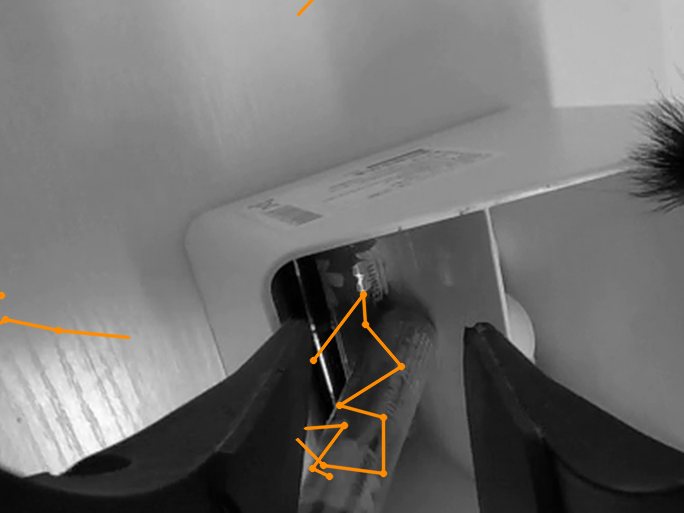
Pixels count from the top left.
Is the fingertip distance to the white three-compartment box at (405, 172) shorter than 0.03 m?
no
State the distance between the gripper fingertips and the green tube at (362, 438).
0.024 m
